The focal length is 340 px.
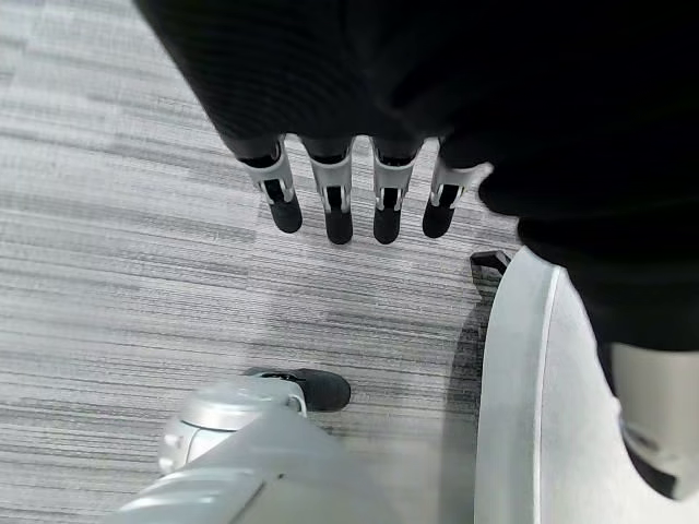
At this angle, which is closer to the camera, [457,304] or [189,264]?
[189,264]

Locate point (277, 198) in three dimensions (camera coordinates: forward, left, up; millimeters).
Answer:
(149, 34, 36)

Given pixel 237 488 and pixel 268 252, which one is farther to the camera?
pixel 268 252

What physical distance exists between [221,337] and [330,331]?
0.17 m

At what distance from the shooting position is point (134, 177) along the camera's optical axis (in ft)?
1.81

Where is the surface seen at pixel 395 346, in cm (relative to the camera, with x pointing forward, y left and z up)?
(58.8, -6.7, -11.2)

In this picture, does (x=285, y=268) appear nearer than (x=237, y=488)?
No

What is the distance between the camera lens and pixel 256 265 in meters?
0.56

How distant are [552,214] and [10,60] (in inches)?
33.11

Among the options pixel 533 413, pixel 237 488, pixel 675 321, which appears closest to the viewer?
pixel 675 321

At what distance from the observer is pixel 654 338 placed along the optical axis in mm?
68

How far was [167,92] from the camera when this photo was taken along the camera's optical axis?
1.898 feet

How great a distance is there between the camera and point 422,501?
0.58 meters

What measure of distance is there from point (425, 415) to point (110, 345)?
508 mm

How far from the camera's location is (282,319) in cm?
56.1

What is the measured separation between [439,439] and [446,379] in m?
0.10

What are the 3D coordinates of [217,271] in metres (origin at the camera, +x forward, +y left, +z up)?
(0.554, 0.225, 0.017)

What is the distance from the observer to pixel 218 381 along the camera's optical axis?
0.54 metres

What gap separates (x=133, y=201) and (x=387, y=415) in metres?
0.54

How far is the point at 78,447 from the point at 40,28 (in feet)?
2.22

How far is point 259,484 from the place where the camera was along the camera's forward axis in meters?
0.16

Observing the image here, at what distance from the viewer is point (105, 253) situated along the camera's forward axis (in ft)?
1.74

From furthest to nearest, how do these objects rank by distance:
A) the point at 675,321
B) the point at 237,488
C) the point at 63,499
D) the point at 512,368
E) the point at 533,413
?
the point at 63,499
the point at 512,368
the point at 533,413
the point at 237,488
the point at 675,321
